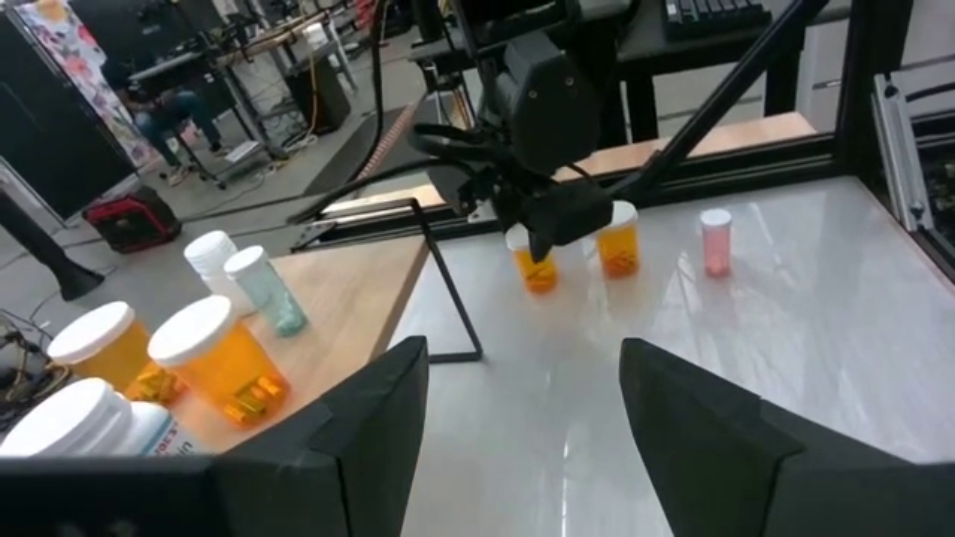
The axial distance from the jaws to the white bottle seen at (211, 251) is 23 centimetres.
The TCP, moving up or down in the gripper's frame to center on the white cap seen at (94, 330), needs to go 7 centimetres down.
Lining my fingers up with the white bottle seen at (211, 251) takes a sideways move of 21 centimetres to the left.
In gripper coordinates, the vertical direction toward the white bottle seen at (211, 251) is down.
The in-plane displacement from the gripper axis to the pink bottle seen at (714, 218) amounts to 20 centimetres to the right and 5 centimetres down.
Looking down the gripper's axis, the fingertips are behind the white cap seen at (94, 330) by 16 centimetres.
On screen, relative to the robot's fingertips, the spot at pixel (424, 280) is higher.
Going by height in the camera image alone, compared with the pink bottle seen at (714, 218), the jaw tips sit lower.
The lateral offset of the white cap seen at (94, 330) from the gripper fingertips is 24 centimetres to the left.
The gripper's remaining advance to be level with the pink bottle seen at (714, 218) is 33 centimetres.
